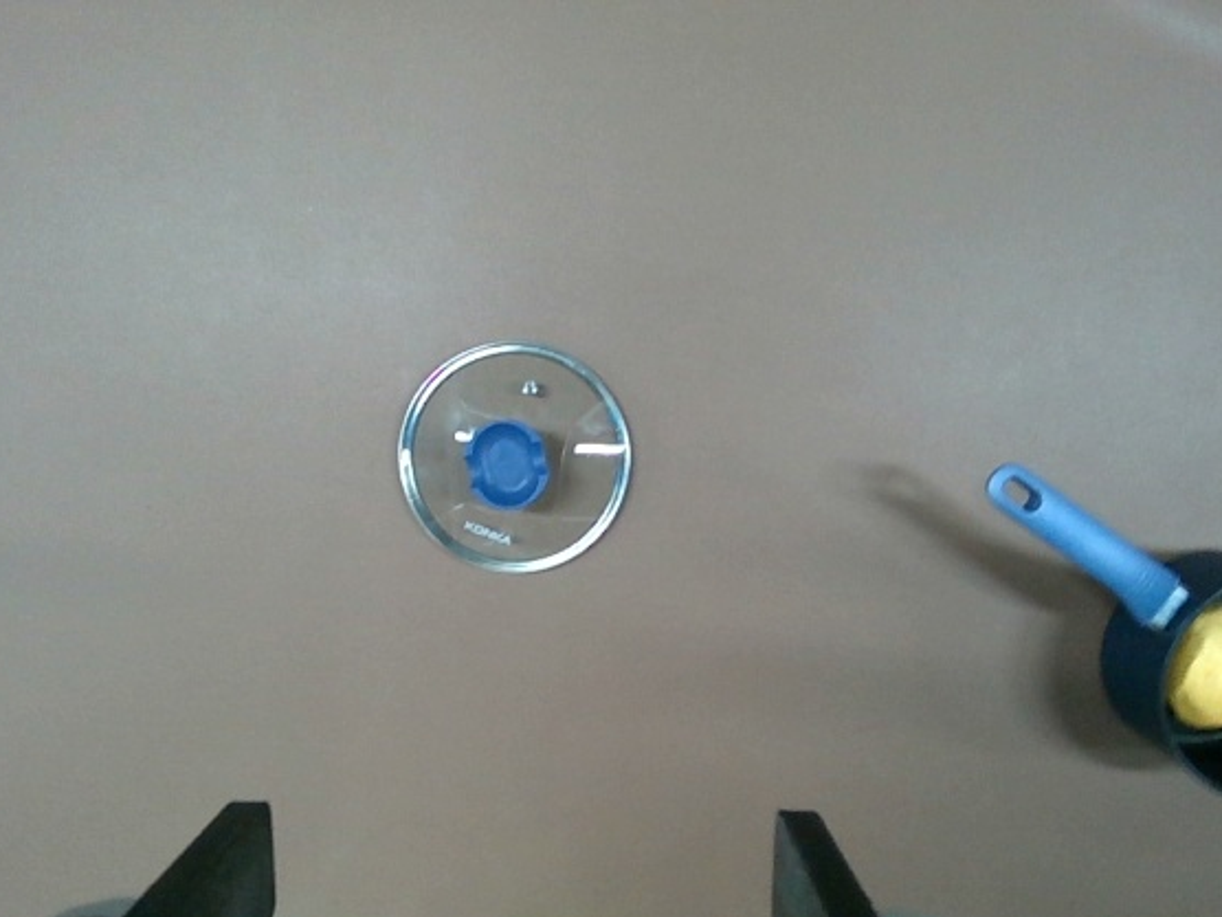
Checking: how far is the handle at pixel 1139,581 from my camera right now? 55.4 cm.
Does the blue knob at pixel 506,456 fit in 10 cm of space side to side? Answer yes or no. Yes.
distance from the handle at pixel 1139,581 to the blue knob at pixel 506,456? 42.7 cm.
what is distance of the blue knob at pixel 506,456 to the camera 58.8 cm.
